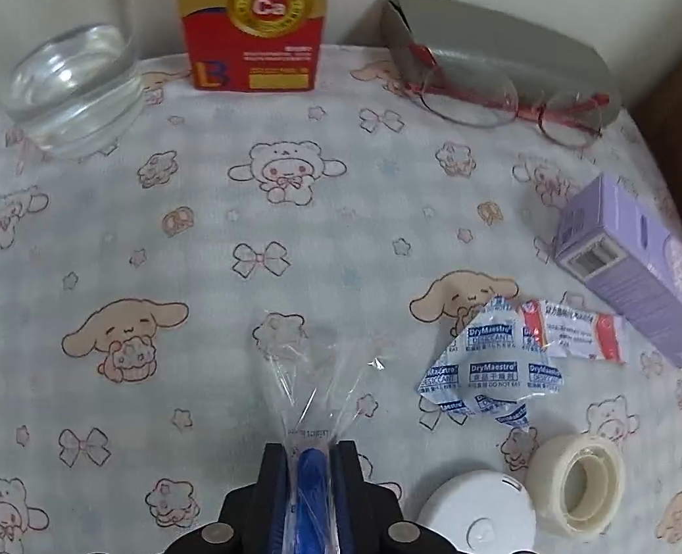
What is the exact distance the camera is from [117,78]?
0.146m

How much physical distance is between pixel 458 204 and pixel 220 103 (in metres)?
0.116

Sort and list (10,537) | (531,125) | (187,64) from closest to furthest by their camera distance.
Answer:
(10,537), (187,64), (531,125)

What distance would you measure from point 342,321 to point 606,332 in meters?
0.128

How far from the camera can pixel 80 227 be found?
13.9 cm

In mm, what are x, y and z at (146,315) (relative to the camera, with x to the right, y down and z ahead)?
(-69, 12, 131)

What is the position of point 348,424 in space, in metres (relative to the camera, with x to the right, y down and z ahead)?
(0.003, 0.049, 0.130)

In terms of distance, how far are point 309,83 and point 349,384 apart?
137 mm

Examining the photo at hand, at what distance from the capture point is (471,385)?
0.440 ft

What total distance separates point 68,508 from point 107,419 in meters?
0.038

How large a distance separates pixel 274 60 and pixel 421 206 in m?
0.091

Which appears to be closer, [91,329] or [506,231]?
[91,329]

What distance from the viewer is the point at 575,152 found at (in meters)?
0.205

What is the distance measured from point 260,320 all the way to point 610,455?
147 millimetres

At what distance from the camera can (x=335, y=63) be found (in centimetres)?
19.4

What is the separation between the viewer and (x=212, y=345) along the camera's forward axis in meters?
0.132

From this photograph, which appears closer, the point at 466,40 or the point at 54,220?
the point at 54,220

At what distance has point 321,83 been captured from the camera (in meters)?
0.186

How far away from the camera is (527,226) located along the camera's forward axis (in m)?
0.176

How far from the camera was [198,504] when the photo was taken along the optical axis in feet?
0.365

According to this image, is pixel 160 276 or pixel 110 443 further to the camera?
pixel 160 276

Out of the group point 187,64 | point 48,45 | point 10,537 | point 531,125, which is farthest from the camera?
point 531,125

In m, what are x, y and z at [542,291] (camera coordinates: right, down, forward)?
(0.090, 0.003, 0.164)
